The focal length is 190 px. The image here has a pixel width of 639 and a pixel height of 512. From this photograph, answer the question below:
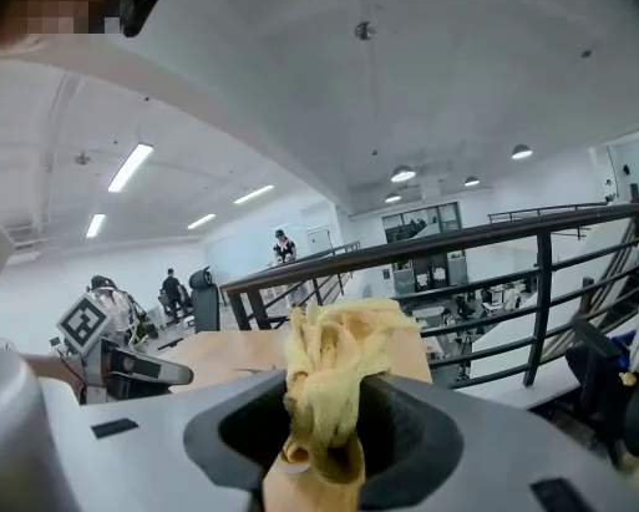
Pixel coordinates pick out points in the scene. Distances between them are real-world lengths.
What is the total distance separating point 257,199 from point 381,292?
18.898ft

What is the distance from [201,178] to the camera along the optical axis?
4211mm

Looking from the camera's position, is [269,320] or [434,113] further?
[434,113]

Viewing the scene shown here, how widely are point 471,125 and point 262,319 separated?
592.4 centimetres

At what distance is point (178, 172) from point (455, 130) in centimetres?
660.5

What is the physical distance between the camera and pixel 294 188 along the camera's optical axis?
5.40 m

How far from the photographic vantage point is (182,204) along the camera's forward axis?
5.07 meters

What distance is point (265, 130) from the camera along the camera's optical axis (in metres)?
1.52

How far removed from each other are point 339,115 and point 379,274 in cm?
585.2

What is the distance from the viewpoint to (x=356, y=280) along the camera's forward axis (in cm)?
421.9

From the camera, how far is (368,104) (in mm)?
2882

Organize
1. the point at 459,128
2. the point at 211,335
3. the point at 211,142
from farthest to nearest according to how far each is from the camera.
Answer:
the point at 459,128 > the point at 211,142 > the point at 211,335

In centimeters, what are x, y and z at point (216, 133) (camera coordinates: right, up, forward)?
(-187.2, 225.6, 295.3)

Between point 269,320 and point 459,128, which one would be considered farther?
point 459,128

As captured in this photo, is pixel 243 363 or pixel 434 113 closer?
pixel 243 363

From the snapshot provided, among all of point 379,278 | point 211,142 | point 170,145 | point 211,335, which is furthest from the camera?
point 379,278

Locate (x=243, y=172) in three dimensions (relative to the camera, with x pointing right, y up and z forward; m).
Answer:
(-1.993, 2.224, 4.670)

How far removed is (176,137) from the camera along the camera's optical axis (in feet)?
8.48

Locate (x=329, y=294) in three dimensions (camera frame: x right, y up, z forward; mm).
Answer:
(144, -564, 2705)

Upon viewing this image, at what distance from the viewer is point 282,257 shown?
3424 millimetres

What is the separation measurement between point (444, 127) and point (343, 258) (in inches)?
203.44

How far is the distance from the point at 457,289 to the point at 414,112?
4.22 m

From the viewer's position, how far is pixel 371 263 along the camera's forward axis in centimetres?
73.6
